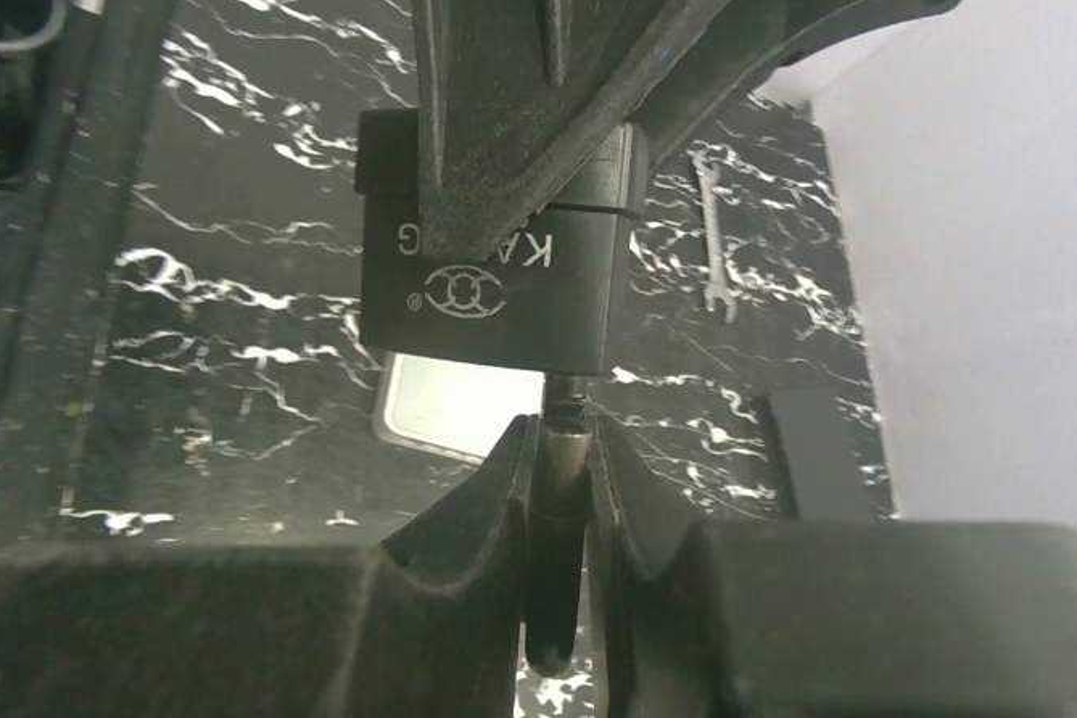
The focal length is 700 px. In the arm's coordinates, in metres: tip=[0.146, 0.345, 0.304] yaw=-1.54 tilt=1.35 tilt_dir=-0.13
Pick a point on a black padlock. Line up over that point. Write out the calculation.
Black padlock: pixel (517, 311)
Where the gripper would land: (535, 421)
Offset right in the image ~ -0.018 m
Offset up in the image ~ 0.013 m
Image right, in the arm's axes = (cos(yaw), sin(yaw)) = (cos(-1.54), sin(-1.54)) = (0.031, -1.000)
Image up, in the arm's axes = (-sin(yaw), cos(yaw)) = (1.000, 0.031)
Move = offset right * image right + offset up * image up = -0.018 * (0.031, -1.000) + 0.013 * (1.000, 0.031) = (0.012, 0.018) m
Target = tip + move = (0.146, 0.345) + (0.012, 0.018) = (0.158, 0.363) m
Distance to move = sqrt(0.012**2 + 0.018**2) = 0.022 m
Lined up already (within 0.02 m)? 0.022 >= 0.02, so no
